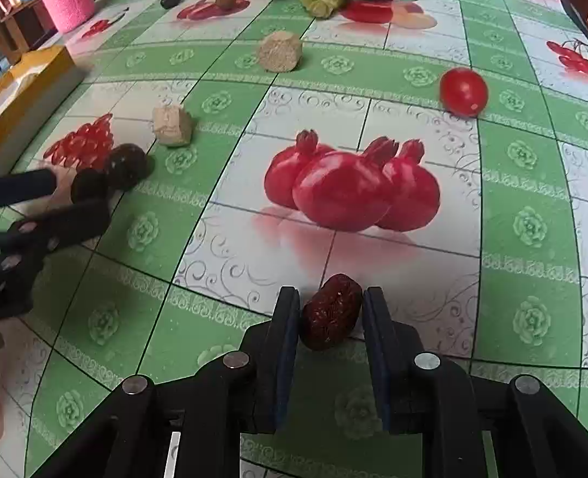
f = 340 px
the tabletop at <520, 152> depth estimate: 15.6 cm
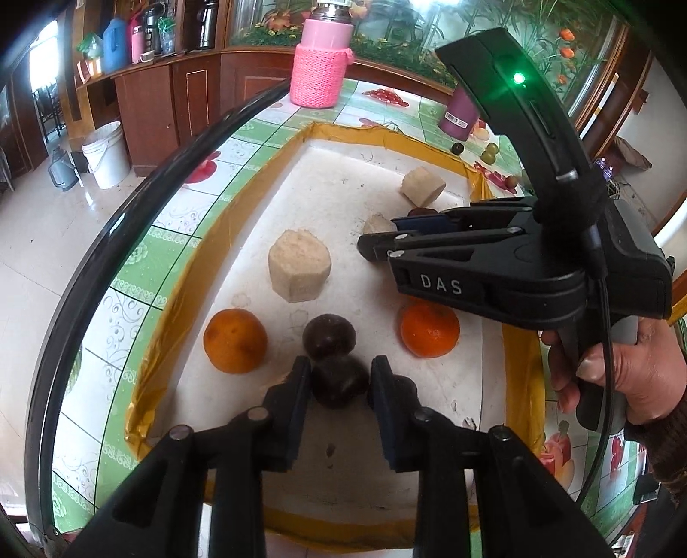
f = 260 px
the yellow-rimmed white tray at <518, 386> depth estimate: 11.9 cm
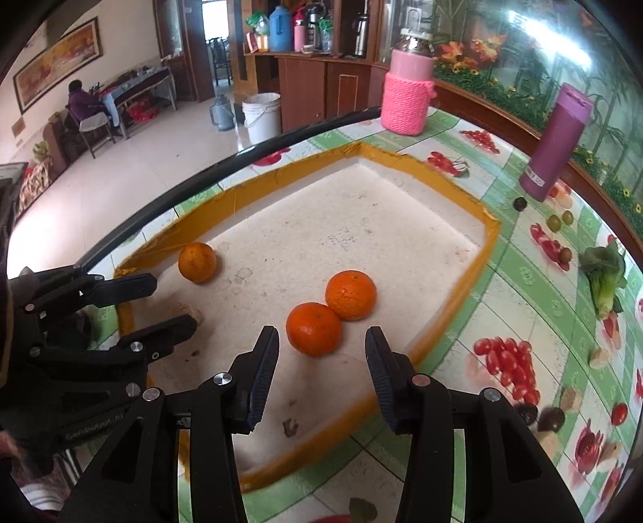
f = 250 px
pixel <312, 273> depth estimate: 19.7 cm
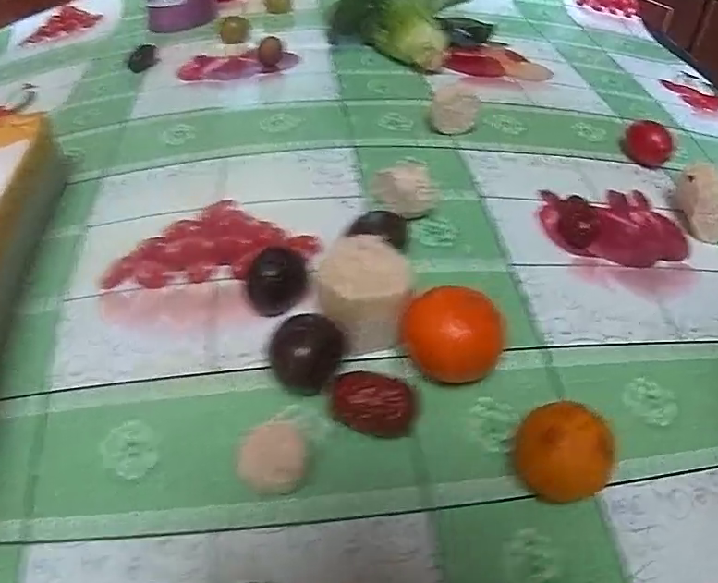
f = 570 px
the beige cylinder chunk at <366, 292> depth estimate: 18.6 cm
